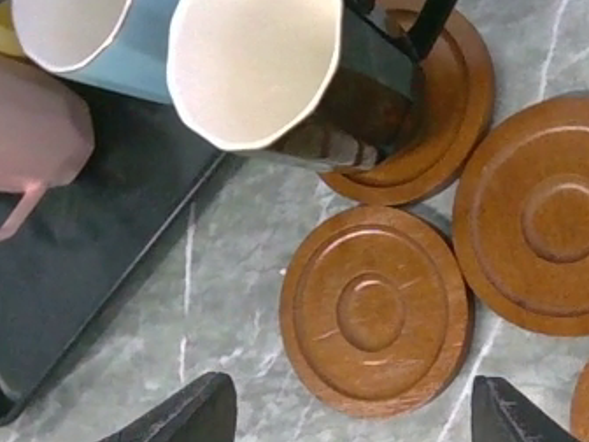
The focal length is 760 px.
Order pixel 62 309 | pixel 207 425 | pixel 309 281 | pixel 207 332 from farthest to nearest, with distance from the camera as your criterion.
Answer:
1. pixel 62 309
2. pixel 207 332
3. pixel 309 281
4. pixel 207 425

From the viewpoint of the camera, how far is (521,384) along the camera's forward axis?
0.350 metres

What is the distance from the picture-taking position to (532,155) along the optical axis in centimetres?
35.1

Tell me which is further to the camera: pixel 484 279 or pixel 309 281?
pixel 309 281

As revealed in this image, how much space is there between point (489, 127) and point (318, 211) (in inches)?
4.18

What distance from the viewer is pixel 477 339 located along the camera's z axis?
36.4 centimetres

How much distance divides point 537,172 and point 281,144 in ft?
0.421

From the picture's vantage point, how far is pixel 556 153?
0.344 metres

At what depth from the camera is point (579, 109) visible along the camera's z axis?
339mm

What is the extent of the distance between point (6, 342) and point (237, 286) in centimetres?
20.6

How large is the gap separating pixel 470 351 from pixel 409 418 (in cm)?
4.9

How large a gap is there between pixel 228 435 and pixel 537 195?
0.244 metres

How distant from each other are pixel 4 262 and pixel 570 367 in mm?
403

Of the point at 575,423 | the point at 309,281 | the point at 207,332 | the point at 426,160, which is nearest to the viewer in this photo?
the point at 575,423

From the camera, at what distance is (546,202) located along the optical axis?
347mm

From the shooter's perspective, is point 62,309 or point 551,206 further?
point 62,309

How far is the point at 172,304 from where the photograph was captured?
1.562ft

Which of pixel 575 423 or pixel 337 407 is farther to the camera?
pixel 337 407

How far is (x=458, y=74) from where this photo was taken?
0.373 m

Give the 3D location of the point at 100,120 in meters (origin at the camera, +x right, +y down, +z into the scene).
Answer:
(-0.125, -0.065, 0.525)

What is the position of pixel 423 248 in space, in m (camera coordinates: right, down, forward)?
(0.065, 0.014, 0.375)

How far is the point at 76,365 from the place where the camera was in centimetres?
51.8

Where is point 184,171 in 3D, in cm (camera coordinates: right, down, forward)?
(-6.5, -2.9, 47.9)
